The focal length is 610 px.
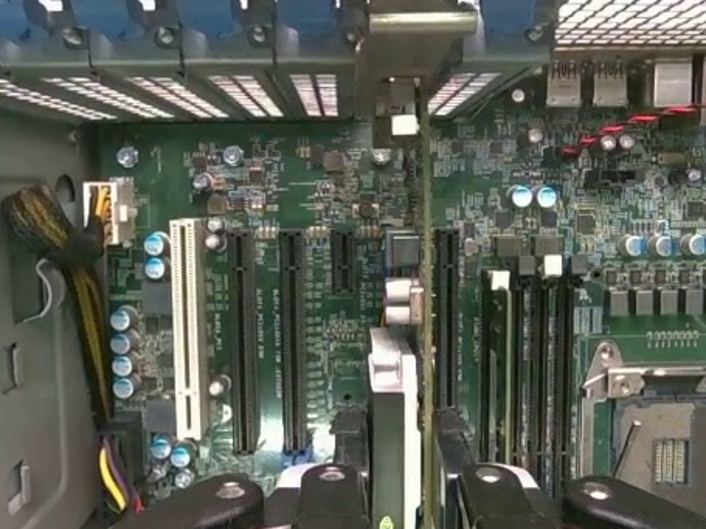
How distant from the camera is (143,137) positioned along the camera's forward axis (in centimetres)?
24.1

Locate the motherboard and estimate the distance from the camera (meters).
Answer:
[332, 188], 0.244 meters

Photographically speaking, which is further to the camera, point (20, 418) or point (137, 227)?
point (137, 227)

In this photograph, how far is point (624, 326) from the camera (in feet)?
0.824

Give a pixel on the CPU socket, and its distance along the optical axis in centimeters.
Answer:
(666, 452), 25.6 centimeters

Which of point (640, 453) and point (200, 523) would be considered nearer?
point (200, 523)

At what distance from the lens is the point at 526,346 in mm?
250

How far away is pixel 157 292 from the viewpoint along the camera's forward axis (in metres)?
0.243

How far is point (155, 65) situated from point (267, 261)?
0.120 meters

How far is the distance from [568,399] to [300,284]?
11.9 cm

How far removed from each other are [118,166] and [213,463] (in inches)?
4.96

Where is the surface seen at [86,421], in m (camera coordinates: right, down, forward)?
(-0.105, 0.061, 0.243)

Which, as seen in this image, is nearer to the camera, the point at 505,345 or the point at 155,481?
the point at 505,345

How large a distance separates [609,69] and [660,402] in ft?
0.451

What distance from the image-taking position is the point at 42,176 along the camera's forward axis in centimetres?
20.8

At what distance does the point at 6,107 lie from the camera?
18.4cm

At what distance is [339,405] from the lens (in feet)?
0.829

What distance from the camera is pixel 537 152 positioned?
0.243m

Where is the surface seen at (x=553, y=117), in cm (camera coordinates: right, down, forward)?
(8.0, -5.9, 24.1)
